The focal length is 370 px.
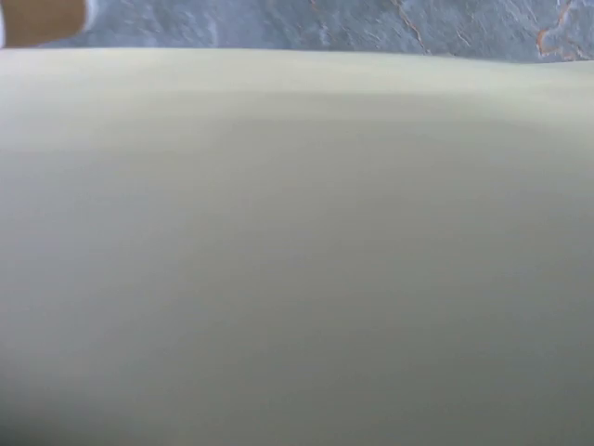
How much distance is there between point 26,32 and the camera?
0.883ft

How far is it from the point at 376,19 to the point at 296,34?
5.8cm

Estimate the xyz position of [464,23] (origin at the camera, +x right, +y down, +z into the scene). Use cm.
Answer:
(9.8, -12.1, 21.8)

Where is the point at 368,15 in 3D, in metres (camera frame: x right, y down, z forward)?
(0.044, -0.136, 0.236)

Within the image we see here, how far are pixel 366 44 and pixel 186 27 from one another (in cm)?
14.9

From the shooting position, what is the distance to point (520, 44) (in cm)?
21.2

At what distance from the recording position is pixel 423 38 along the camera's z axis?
23.0 centimetres

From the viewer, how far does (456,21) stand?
21.9 centimetres

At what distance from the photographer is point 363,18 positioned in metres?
0.24

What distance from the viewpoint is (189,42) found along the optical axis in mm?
296

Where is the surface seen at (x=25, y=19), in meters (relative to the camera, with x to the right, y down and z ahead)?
(-0.202, -0.149, 0.263)

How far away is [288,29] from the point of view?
260 mm

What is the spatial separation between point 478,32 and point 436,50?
0.03 meters

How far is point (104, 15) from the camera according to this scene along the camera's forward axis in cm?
31.7

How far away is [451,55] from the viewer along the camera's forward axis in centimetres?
22.9
